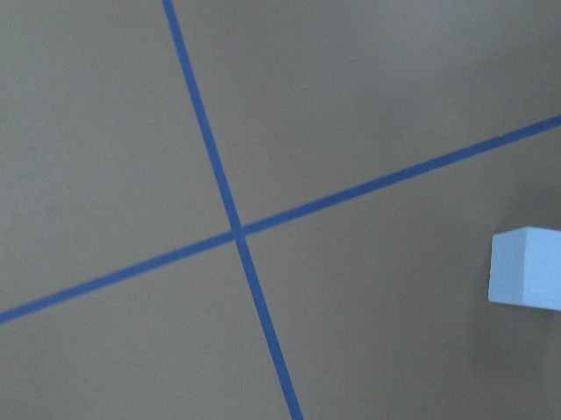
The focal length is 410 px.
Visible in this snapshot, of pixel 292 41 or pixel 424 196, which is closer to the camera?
pixel 424 196

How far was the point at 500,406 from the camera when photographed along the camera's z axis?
0.355 m

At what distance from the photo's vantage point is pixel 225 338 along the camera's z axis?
0.371m

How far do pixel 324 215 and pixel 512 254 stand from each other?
0.521ft

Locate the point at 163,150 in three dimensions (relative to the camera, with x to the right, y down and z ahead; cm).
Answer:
(-11.4, -6.0, 39.7)

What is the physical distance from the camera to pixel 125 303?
1.245 ft

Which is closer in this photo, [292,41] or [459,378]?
[459,378]

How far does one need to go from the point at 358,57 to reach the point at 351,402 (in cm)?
32.5

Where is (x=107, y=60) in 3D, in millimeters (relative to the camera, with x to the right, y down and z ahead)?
(-176, -154, 412)

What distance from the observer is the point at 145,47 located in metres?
0.412

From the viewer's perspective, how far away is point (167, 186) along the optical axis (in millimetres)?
392

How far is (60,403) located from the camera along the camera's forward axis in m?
0.370

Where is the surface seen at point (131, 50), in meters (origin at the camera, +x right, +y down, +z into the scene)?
(-0.152, -0.164, 0.412)

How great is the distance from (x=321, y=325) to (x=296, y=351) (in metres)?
0.032

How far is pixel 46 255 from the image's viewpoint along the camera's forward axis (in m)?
0.388

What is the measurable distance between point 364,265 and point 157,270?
193 millimetres

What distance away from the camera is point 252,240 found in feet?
1.255

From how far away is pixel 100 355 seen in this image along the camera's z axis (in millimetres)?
374

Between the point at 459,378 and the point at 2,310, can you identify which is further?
the point at 2,310

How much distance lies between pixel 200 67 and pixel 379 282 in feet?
0.892

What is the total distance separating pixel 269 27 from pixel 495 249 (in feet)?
0.988
